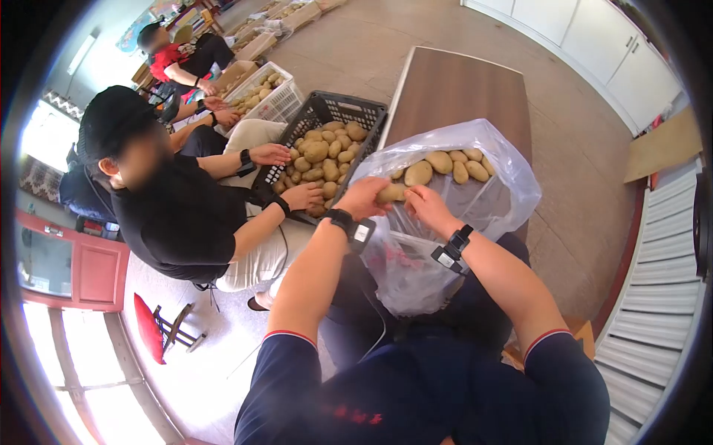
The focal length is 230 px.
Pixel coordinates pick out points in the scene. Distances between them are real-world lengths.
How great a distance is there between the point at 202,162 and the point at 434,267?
2.756 ft

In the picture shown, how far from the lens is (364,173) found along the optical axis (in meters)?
0.618

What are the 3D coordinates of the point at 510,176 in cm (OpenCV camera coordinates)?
(36.2, -12.4, 47.2)

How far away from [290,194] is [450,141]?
0.491 metres

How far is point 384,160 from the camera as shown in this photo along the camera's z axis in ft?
1.947

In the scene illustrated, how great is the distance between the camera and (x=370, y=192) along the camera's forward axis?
479 mm

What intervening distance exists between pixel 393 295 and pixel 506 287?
31.7 centimetres

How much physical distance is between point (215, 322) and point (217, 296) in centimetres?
16.5

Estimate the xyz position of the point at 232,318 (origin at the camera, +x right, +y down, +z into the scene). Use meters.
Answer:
(-0.748, 0.522, 1.057)

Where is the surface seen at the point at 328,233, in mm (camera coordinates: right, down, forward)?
(-66, 13, 419)

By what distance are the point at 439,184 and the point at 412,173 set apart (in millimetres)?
98

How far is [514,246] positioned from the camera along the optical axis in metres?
0.498

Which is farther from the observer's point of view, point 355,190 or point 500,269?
point 355,190

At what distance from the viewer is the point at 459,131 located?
50.2 centimetres

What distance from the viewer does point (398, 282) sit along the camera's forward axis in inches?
23.60

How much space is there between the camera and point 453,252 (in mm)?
449

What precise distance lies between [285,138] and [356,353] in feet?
2.679

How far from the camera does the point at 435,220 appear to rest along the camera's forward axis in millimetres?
458

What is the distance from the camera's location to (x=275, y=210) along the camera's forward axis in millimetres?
637
